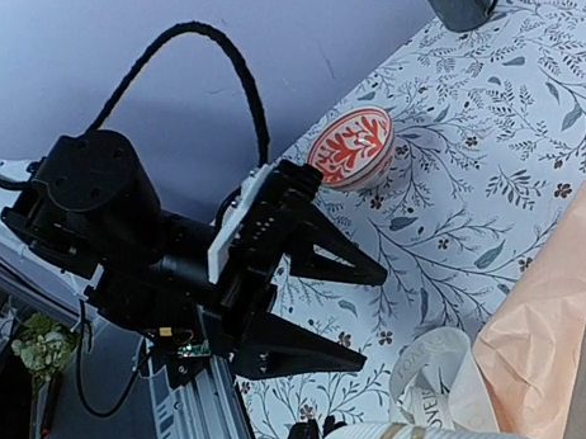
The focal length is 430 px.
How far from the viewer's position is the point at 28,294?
701mm

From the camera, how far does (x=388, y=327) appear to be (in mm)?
379

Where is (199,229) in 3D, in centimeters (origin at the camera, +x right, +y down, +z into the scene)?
(-6.4, 0.6, 29.1)

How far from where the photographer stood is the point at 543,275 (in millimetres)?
234

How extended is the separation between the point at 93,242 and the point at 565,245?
0.291 m

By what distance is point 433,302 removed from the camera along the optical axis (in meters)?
0.363

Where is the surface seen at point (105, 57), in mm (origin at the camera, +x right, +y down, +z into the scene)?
(-283, -241, 579)

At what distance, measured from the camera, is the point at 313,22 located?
649 mm

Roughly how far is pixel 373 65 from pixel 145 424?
0.674 meters

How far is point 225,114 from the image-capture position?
2.257ft

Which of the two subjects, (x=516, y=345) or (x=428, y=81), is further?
(x=428, y=81)

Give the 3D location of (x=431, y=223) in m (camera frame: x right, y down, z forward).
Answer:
(0.137, 0.004, 0.412)

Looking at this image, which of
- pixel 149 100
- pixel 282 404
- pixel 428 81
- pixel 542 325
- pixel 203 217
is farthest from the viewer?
pixel 203 217

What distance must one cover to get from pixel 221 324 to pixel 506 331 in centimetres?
17.6

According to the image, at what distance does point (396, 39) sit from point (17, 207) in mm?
652

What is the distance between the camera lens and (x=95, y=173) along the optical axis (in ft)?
0.746

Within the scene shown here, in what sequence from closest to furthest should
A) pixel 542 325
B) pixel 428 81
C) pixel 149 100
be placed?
pixel 542 325 < pixel 428 81 < pixel 149 100

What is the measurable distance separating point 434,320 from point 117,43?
0.564 m

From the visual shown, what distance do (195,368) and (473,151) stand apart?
0.412 m

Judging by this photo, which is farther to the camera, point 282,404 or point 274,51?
point 274,51

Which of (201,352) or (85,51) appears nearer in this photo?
(201,352)

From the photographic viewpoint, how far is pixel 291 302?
0.478 m

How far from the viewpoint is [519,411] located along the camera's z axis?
0.713ft
